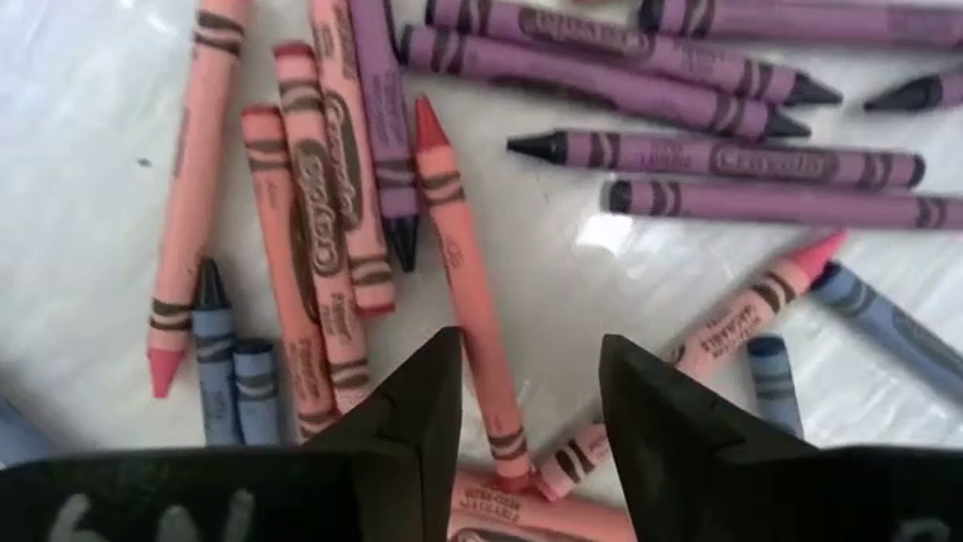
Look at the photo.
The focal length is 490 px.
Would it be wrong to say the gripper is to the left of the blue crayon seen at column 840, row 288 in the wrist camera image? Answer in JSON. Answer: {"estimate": "no"}
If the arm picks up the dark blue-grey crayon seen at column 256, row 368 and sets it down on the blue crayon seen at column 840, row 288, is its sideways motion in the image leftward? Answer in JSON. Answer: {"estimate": "no"}
